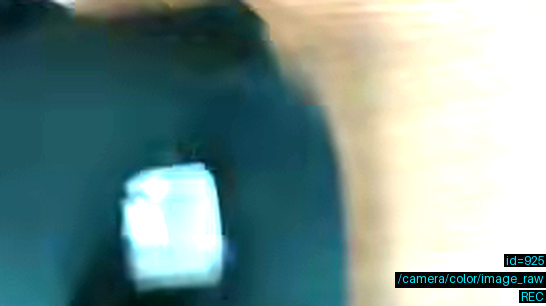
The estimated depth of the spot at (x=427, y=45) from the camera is 19.1 centimetres.
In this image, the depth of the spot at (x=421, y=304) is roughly 21.4 centimetres.
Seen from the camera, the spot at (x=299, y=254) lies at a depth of 20.1 centimetres.
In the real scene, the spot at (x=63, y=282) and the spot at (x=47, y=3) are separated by 8.2 centimetres, point to point.
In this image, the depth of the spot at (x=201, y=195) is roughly 19.8 centimetres.
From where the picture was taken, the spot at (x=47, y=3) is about 20.0 centimetres away.
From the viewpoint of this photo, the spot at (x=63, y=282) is 18.3 centimetres away.
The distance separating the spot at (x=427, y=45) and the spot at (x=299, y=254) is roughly 7.3 centimetres.
